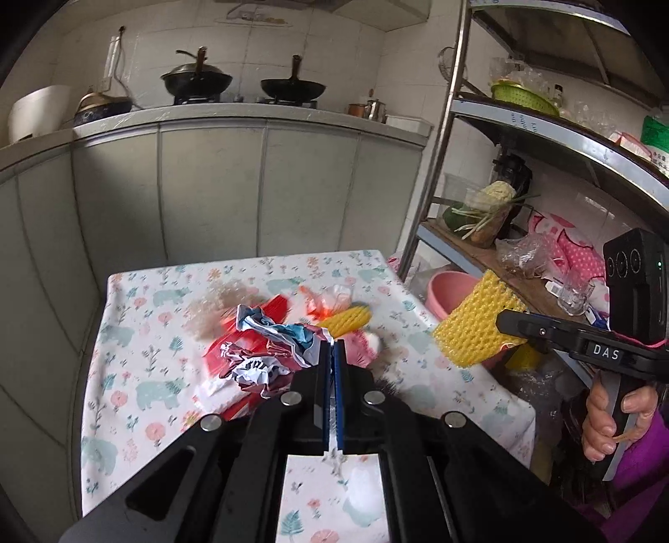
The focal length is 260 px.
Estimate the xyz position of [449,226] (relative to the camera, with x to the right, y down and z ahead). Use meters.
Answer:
(0.323, -0.160, 0.645)

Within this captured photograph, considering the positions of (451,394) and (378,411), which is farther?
(451,394)

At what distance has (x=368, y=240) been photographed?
4.299 ft

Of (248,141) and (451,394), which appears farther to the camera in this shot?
(248,141)

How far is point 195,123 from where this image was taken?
666 mm

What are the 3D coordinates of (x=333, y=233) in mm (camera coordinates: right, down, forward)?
(6, -240, 1194)

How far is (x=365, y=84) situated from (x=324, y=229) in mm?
1061

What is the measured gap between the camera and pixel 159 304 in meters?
0.314

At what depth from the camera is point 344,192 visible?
1.087 meters

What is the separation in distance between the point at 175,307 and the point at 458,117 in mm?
822

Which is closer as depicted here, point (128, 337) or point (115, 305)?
point (128, 337)

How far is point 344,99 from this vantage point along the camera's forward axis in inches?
51.12

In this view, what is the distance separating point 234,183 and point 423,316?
0.817 metres

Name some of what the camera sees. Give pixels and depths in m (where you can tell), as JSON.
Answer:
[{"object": "crumpled printed paper wad", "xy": [267, 346]}, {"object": "floral tablecloth", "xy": [138, 334], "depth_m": 0.263}, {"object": "metal shelf rack", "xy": [443, 138], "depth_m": 0.582}, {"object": "orange-white wrapper", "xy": [330, 299], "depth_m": 0.341}]

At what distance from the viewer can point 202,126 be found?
684 millimetres

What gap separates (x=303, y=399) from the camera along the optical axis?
0.080 meters

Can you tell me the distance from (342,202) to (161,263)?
0.831m

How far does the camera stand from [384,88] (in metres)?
1.228
